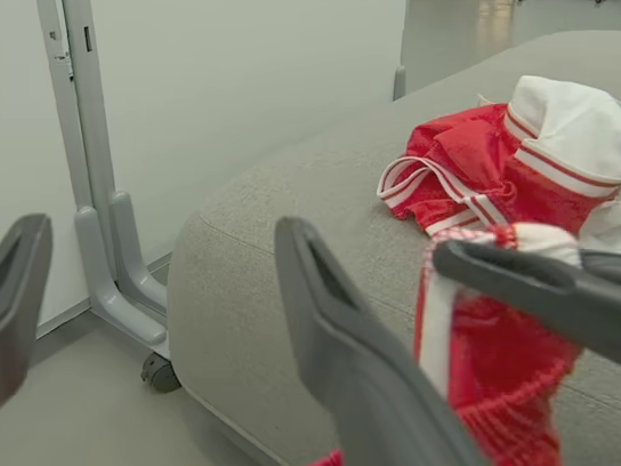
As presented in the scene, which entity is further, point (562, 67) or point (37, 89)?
point (562, 67)

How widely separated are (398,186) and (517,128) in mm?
99

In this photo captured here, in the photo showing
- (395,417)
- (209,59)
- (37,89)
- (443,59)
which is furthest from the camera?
(443,59)

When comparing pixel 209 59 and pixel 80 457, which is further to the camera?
pixel 209 59

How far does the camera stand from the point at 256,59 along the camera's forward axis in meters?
1.02

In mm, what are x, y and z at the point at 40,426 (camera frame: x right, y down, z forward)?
(-358, 268, 708)

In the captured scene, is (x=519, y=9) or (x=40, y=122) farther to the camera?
(x=519, y=9)

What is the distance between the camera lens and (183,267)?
592mm

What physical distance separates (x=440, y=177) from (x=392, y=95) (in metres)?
1.02

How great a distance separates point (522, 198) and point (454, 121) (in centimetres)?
12.7

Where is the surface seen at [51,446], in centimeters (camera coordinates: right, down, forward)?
(-32.8, 28.2, 68.2)

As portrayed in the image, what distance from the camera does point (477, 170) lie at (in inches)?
19.11

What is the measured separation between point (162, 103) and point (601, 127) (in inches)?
23.82

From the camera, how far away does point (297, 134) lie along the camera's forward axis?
1198mm

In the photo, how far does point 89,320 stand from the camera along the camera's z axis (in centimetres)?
90.3

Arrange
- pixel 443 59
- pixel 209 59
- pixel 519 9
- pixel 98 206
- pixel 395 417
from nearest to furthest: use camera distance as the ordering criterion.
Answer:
1. pixel 395 417
2. pixel 98 206
3. pixel 209 59
4. pixel 443 59
5. pixel 519 9

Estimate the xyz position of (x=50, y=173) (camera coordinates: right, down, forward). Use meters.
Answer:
(-0.354, -0.083, 0.721)

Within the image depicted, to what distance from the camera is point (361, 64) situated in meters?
1.33

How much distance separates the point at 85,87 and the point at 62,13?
106 millimetres

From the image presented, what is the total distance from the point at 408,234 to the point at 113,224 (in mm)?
495

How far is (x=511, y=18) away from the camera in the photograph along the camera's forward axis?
128.04 inches

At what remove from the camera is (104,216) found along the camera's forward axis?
0.82 meters

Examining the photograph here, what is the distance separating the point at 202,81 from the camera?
0.92m
